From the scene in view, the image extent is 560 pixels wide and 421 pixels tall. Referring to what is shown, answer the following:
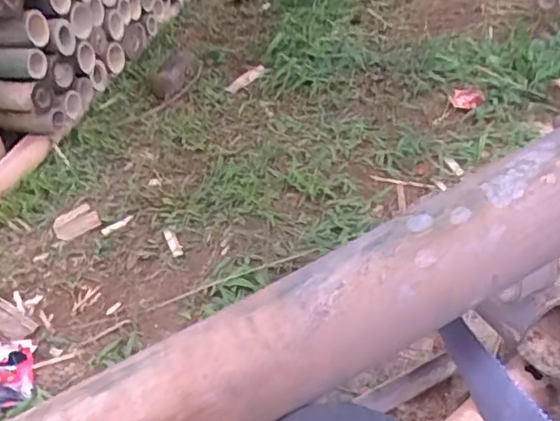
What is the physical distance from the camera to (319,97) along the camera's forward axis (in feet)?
5.045

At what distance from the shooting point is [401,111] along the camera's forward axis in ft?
4.702

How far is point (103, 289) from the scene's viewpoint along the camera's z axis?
1.065 meters

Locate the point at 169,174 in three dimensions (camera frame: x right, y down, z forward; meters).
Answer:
(-0.239, -0.077, 1.334)

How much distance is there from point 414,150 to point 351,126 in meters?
0.168

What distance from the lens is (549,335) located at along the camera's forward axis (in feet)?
2.615

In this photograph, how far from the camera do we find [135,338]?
95.1 cm

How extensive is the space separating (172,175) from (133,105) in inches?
13.16

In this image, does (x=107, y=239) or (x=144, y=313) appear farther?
(x=107, y=239)

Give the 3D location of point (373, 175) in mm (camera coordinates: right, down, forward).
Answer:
(193, -72, 1257)

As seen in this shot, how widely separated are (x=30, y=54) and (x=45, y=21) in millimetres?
78

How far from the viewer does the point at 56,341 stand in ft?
3.217

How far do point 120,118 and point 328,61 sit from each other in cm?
55.8

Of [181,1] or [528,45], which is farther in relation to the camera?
[181,1]

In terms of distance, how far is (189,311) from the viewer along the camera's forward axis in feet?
3.244

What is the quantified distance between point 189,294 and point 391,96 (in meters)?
0.751

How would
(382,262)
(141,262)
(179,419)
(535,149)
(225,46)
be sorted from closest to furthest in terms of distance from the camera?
(179,419)
(382,262)
(535,149)
(141,262)
(225,46)

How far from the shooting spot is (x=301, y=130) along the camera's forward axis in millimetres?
1414

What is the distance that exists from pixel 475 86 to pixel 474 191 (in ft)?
3.818

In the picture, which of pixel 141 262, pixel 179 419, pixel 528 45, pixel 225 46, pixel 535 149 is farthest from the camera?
pixel 225 46

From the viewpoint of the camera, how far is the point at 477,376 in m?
0.753

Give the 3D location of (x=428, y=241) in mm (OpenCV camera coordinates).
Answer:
(104, 22, 424)

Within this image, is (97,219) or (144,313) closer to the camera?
(144,313)
